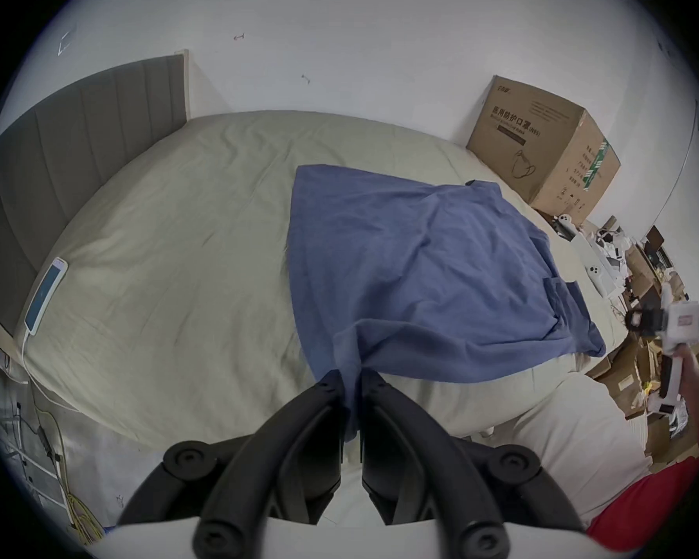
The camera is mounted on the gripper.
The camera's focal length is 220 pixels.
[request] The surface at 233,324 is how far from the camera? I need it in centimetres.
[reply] Looks like 20.5 centimetres.
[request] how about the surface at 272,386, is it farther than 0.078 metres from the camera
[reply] yep
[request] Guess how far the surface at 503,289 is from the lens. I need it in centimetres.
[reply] 29.4 centimetres from the camera.
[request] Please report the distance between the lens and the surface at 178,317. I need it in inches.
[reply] The surface at 178,317 sits about 7.6 inches away.
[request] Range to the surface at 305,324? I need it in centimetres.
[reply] Roughly 21.7 centimetres from the viewpoint.
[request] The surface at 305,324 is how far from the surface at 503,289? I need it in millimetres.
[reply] Straight line: 295 millimetres.
